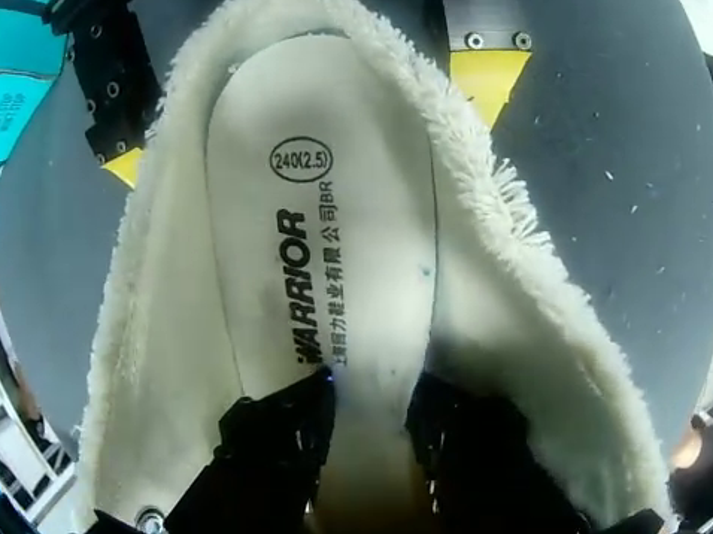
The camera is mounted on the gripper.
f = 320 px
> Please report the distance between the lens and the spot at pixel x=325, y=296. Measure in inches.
3.6 in
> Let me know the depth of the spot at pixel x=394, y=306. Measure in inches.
3.5 in
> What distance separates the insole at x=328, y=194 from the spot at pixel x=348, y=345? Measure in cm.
4.6 cm
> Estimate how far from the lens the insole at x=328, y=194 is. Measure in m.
0.082 m
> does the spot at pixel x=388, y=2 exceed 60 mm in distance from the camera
yes
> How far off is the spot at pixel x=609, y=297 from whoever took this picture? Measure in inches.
3.8 in
